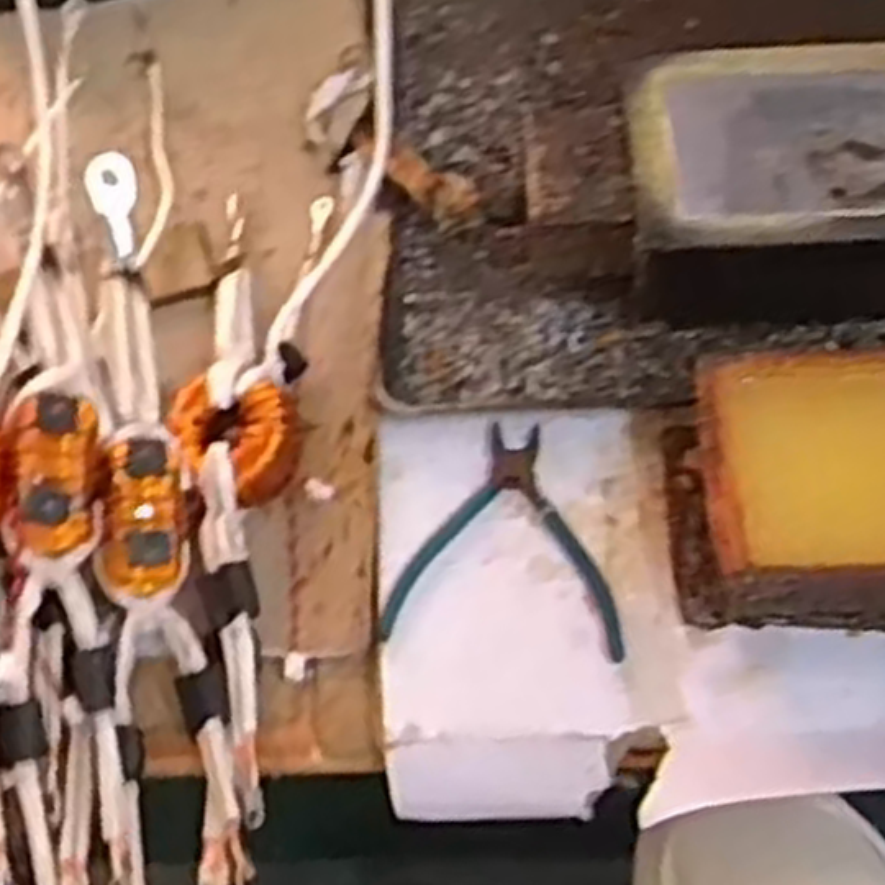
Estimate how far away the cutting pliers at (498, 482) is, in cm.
69.6
